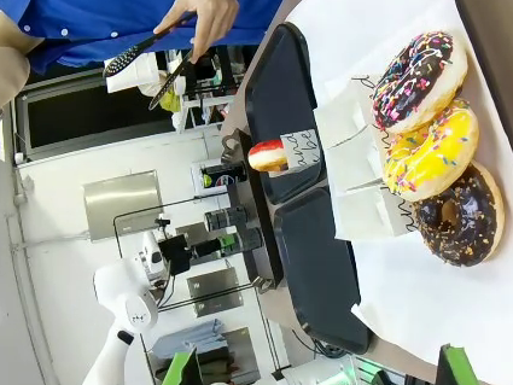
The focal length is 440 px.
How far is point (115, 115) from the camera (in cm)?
317.2
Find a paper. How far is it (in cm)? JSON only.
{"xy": [489, 313], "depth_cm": 36.1}
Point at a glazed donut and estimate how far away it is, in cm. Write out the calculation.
Location: (268, 155)
Opposite edges: (264, 141), (270, 172)
Span in pixels = sqrt((270 - 264)^2 + (172 - 141)^2) = 32 px
Real span ≈ 4.8 cm
Depth = focal length * real span / span in pixels = 440 * 4.8 / 32 = 66.0 cm
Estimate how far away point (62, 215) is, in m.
2.78
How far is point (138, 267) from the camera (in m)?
0.91
